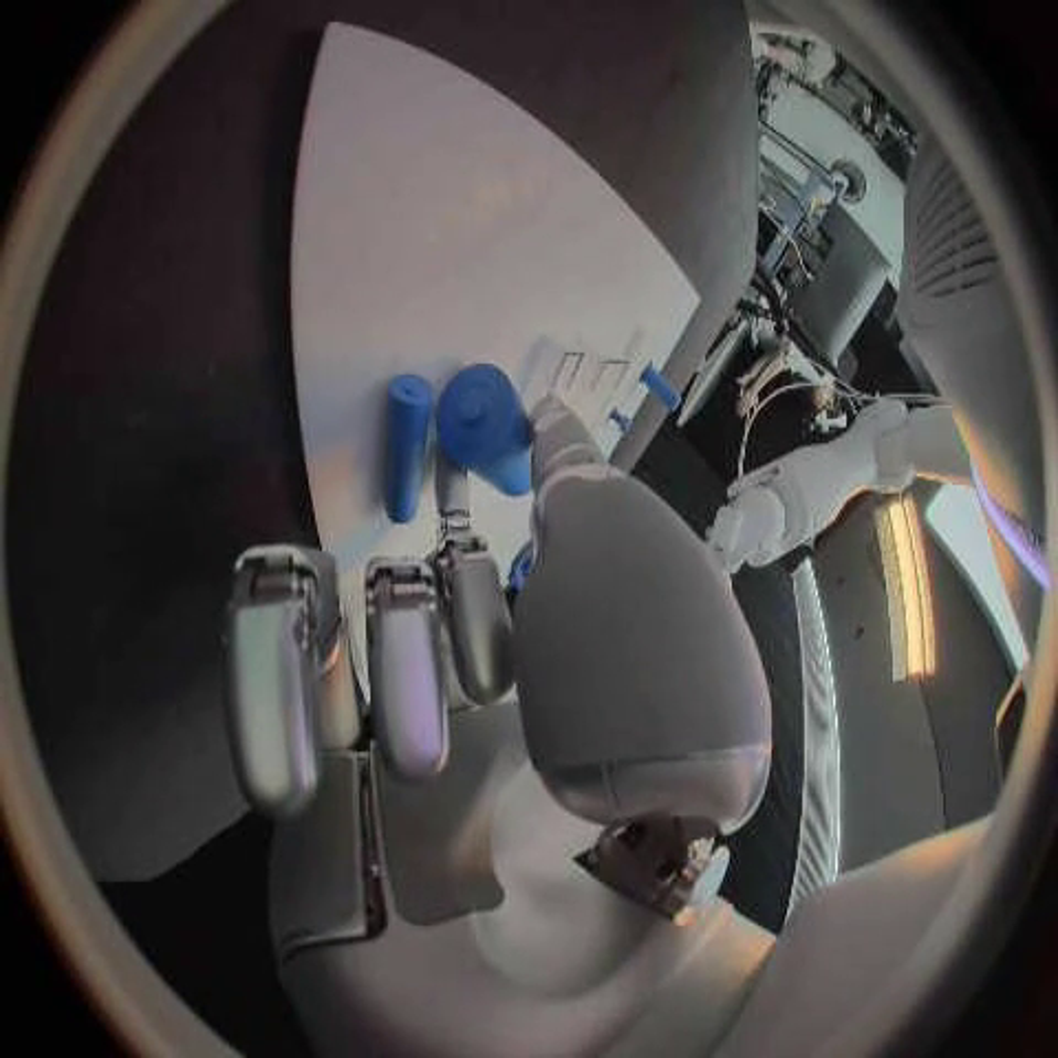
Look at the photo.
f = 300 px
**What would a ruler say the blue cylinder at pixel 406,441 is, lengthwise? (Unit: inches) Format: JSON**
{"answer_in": 1.8}

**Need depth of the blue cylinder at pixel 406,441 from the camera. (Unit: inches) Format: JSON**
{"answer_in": 3.5}

